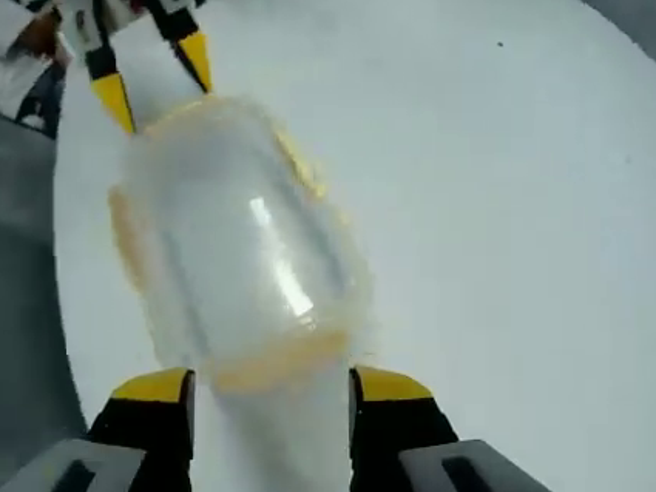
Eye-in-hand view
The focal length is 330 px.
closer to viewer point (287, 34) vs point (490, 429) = point (490, 429)
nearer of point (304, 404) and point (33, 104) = point (304, 404)
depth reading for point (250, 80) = 12.6 inches
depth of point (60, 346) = 8.7 inches
